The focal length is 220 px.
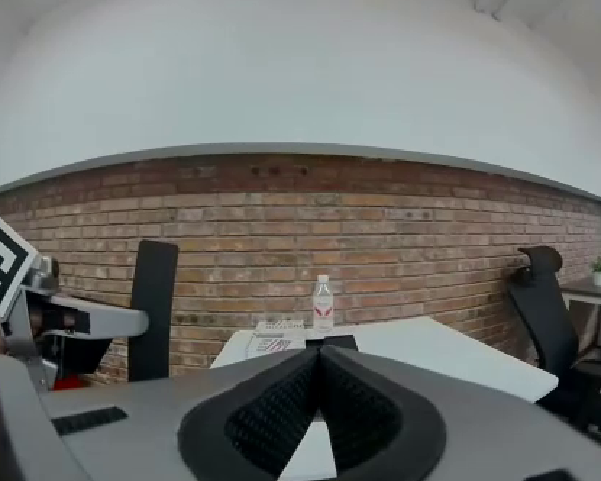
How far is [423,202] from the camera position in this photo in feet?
2.867

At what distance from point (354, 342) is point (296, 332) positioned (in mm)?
274

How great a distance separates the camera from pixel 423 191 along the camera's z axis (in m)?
0.876

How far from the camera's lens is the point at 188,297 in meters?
0.825

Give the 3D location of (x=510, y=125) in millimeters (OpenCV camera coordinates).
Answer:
(1067, -601, 762)

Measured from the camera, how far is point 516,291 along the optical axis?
0.724 metres

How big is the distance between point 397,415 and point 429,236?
3.227 feet

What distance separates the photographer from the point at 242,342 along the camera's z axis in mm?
702

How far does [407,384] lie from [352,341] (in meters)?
0.469

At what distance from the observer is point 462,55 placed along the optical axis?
2.545 ft

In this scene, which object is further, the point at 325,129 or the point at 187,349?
the point at 187,349

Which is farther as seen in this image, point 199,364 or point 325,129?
point 199,364

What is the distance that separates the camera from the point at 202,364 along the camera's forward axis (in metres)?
0.812

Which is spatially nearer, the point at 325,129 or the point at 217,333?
the point at 325,129

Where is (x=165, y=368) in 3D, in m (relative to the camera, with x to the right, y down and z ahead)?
(-0.149, 0.139, 0.202)

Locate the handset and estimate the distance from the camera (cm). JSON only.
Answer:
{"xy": [154, 304], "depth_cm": 21.5}

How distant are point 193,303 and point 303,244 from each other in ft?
1.648

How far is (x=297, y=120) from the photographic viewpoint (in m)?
0.723
